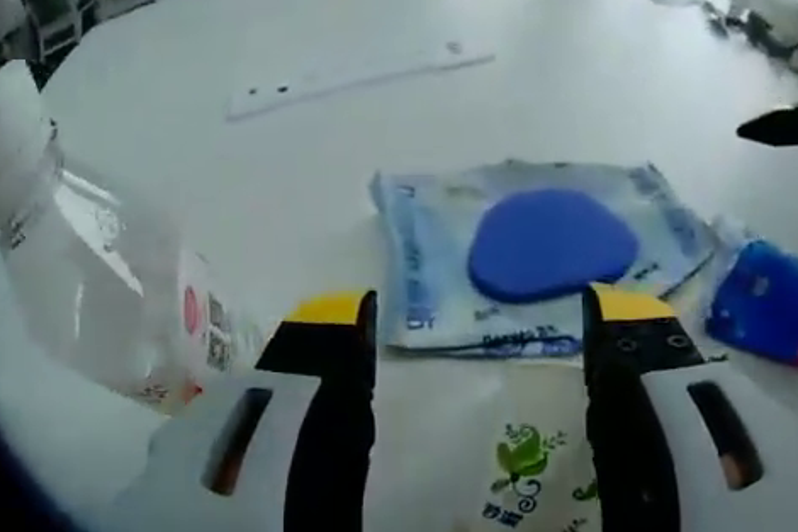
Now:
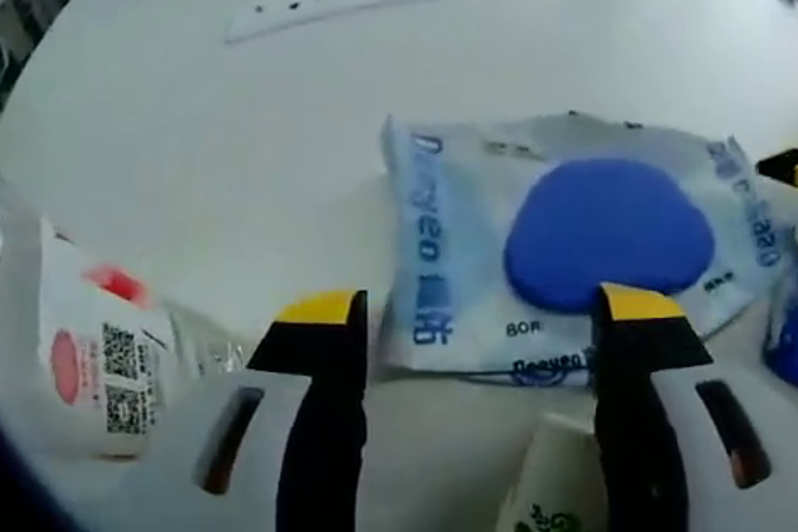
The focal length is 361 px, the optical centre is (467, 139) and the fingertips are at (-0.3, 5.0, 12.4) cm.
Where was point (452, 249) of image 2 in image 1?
[428, 263]
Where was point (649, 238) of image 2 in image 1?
[579, 244]
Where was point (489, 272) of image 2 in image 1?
[458, 278]
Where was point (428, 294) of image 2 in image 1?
[415, 294]
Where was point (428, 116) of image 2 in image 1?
[401, 170]
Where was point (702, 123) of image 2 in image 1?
[625, 155]
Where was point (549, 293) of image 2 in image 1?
[505, 288]
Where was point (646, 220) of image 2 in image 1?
[575, 231]
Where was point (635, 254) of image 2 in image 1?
[571, 257]
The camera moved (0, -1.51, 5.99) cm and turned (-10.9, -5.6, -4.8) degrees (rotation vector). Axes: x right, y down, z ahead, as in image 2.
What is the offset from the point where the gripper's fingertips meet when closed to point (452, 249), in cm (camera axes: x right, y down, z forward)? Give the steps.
In image 1: (428, 263)
Lens distortion: small
With the camera's turn undone = (428, 263) rotated by (10.9, 5.6, 4.8) degrees = (458, 188)
Disparity in y = 188 − 249 = -61 px
Pixels from centre = 188 − 139 = 49 px
Depth = (focal length × move down − pixels from centre × move ahead) ÷ disparity = (361 × (-1.51) − 49 × 5.99) ÷ (-61) = (-545.11 − 293.51) ÷ (-61) = -838.62 ÷ (-61) = 13.7 cm
Right of the camera = (x − centre x) × depth ÷ focal length = (452 − 467) × 13.7 ÷ 361 = -0.6 cm
Down from the camera = (y − centre y) × depth ÷ focal length = (249 − 139) × 13.7 ÷ 361 = 4.2 cm
From the fingertips = (right, down, depth) − fingertips = (-0.6, 4.2, 13.7) − (-0.3, 5.0, 12.4) = (-0.3, -0.8, 1.3) cm
Between the fingers? maybe
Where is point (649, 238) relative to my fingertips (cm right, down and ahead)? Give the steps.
In image 1: (579, 244)
Lens distortion: large, but it mostly cancels out here
With the camera's turn undone = (579, 244) rotated by (10.9, 5.6, 4.8) degrees = (607, 185)
Disparity in y = 185 − 238 = -53 px
Pixels from centre = 185 − 139 = 46 px
Depth = (focal length × move down − pixels from centre × move ahead) ÷ disparity = (361 × (-1.51) − 46 × 5.99) ÷ (-53) = (-545.11 − 275.54) ÷ (-53) = -820.65 ÷ (-53) = 15.5 cm
Right of the camera ≈ 8.8 cm
Down from the camera ≈ 4.8 cm
From the fingertips = (right, down, depth) − fingertips = (8.8, 4.8, 15.5) − (-0.3, 5.0, 12.4) = (9.1, -0.2, 3.1) cm
Between the fingers? no
